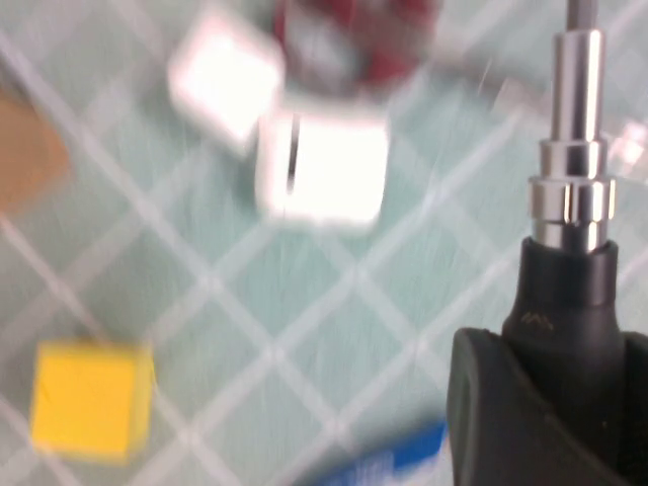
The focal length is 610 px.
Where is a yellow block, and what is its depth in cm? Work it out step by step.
Location: (93, 389)
Opposite edges: (34, 395), (149, 407)
Size in the image = √((149 − 34)² + (407 − 395)²) = 116 px
True size ≈ 4.5 cm
Distance = focal length × true size ÷ size in the image = 610 × 4.5 ÷ 116 = 23.7 cm
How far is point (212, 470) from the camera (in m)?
0.263
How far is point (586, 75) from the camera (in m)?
0.104
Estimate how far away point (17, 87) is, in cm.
26.2
